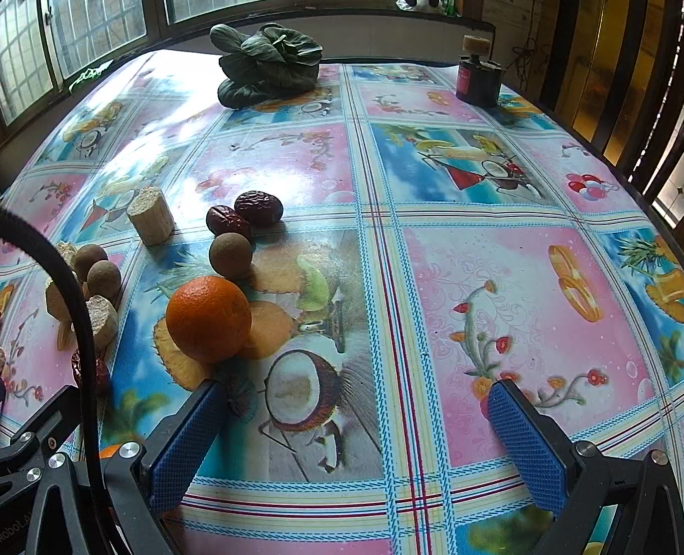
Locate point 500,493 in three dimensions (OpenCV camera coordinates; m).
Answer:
(0.058, 0.078, 0.080)

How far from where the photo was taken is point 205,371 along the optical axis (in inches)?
4.65

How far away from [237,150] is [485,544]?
0.298 meters

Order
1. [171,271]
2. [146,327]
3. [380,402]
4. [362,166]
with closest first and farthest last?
[380,402], [146,327], [171,271], [362,166]

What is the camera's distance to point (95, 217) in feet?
0.650

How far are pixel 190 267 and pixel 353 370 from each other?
0.105 meters

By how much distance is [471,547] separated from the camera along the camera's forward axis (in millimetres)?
69

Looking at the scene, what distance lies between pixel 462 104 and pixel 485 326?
31.5 centimetres

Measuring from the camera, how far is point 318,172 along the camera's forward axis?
0.669ft

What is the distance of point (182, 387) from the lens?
0.371 ft

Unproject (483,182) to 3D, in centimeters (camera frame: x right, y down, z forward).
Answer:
(10.1, -7.0, 19.7)

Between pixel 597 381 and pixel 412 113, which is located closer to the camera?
pixel 597 381

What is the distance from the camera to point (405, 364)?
0.118 m

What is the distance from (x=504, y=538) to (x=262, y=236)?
18.3cm

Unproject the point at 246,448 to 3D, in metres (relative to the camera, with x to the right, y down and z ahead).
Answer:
(-0.036, 0.063, 0.098)

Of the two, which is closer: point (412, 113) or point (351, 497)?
point (351, 497)

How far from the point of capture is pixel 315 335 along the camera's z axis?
12.8cm

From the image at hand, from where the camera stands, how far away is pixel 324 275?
0.484 feet

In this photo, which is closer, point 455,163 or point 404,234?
point 404,234

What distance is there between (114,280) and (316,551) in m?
0.163

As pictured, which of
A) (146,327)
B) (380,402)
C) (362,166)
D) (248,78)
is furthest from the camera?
(248,78)

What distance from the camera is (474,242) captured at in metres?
0.159

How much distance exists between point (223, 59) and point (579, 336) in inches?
17.28
